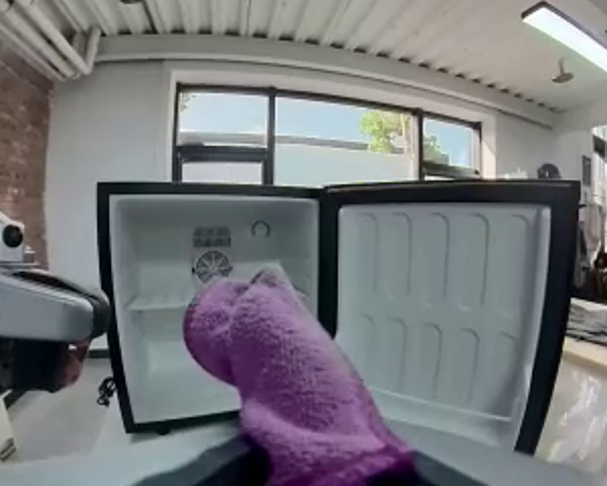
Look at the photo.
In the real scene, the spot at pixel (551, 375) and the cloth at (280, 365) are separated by 0.46 meters, point to point.
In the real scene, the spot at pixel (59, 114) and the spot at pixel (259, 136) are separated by 1.85 meters, point to point.
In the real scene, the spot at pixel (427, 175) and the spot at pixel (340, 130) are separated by 1.11 meters, point to point.
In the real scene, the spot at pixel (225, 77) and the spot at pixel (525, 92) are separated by 3.35 meters, point to point.
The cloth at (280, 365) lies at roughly 0.09 meters from the camera.
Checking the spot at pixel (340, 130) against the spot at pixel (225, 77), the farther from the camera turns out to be the spot at pixel (340, 130).
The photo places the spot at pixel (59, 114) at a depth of 2.24 meters.
